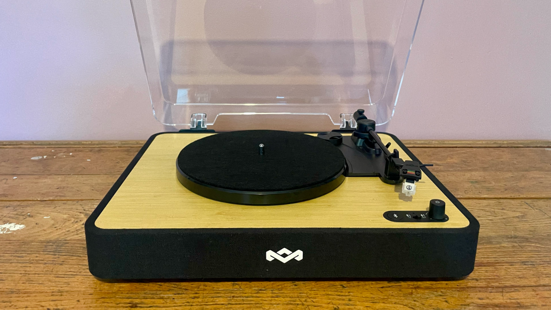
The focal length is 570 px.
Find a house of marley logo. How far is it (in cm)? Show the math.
Location: (283, 251)
Endpoints: (266, 255), (302, 255)
Size in the image = 302 - 266 = 36 px
Actual size ≈ 3.9 cm
Distance from the camera = focal length · actual size / size in the image = 570 · 3.9 / 36 = 61.8 cm
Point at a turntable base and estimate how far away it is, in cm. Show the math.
Location: (272, 231)
Endpoints: (88, 220), (476, 237)
Size in the image = √((476 - 88)² + (237 - 220)²) = 388 px
Actual size ≈ 42.8 cm
Distance from the camera = focal length · actual size / size in the image = 570 · 42.8 / 388 = 62.9 cm
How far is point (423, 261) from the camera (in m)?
0.63
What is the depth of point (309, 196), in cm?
68.7
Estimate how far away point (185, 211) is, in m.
0.66
